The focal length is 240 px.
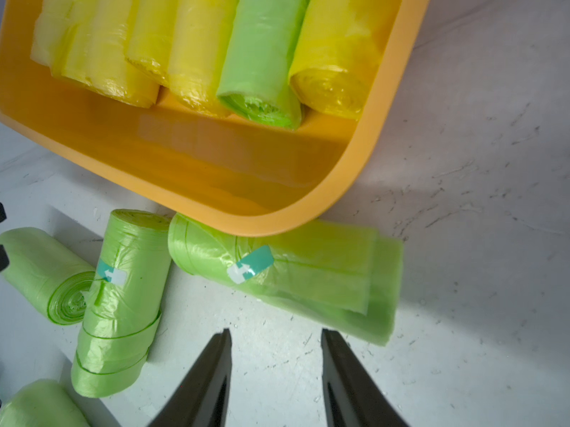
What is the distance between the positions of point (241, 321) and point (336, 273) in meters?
0.109

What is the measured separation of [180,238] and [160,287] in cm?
8.3

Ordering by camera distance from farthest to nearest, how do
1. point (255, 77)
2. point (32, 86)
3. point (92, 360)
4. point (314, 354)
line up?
point (32, 86)
point (92, 360)
point (314, 354)
point (255, 77)

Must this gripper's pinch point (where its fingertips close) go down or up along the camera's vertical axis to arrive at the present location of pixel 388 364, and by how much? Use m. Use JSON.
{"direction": "down", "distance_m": 0.031}

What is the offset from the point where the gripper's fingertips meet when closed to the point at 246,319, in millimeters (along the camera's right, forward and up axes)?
(-25, 81, -24)

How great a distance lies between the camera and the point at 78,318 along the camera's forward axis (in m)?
0.220

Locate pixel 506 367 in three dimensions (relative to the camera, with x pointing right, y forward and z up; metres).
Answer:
(0.106, 0.122, -0.069)

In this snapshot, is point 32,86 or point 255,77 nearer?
point 255,77

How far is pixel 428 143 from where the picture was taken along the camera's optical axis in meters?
0.138

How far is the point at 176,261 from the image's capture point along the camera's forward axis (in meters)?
0.147

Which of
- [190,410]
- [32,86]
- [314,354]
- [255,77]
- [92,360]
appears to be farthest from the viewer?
[32,86]

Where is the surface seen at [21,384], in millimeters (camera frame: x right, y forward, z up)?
(-338, 293, -205)

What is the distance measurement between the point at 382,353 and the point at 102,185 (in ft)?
0.974

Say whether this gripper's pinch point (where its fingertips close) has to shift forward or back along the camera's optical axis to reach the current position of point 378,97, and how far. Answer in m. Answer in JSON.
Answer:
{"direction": "back", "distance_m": 0.017}

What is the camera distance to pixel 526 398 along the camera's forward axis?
119 millimetres

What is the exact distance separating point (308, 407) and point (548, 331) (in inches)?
5.14

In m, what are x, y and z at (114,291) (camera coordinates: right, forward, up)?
(-0.130, 0.177, -0.055)

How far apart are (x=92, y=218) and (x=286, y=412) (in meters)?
0.263

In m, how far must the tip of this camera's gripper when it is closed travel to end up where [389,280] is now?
0.052

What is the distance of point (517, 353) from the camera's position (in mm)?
121

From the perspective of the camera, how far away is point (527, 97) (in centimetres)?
12.3

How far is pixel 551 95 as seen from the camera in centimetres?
12.0

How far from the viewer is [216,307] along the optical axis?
0.615 ft

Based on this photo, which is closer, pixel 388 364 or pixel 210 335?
pixel 388 364

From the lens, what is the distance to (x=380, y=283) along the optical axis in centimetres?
9.8

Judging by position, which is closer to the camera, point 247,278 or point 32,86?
point 247,278

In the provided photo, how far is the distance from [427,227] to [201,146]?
0.171 metres
